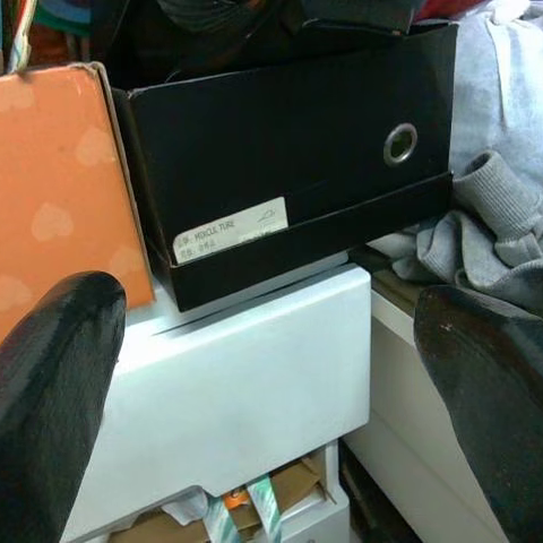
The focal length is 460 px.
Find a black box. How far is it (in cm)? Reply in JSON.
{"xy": [343, 136], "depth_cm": 25.9}
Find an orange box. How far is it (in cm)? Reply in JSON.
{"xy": [3, 192], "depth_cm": 22.3}
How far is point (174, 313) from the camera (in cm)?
30.0
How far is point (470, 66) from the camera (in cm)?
36.0
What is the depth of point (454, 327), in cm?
8.5
